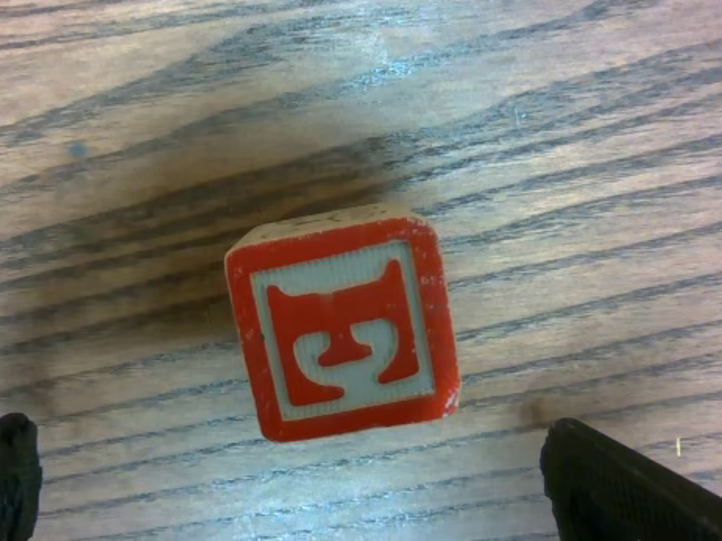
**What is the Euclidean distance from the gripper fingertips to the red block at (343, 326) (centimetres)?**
3.5 cm

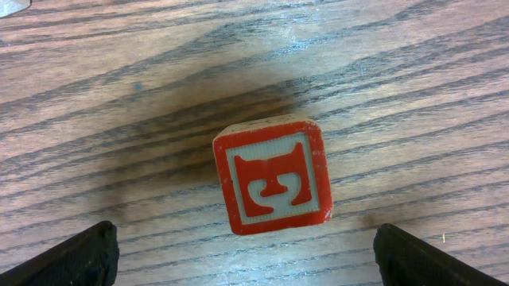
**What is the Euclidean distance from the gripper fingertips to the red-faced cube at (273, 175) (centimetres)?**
3.5 cm

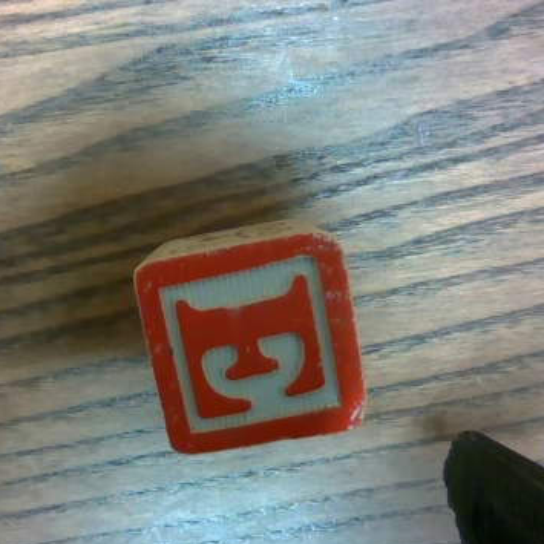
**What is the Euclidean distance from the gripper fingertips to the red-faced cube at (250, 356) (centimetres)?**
3.3 cm

